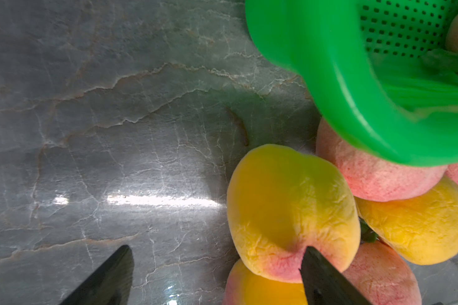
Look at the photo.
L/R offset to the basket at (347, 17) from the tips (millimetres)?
right: 29 millimetres
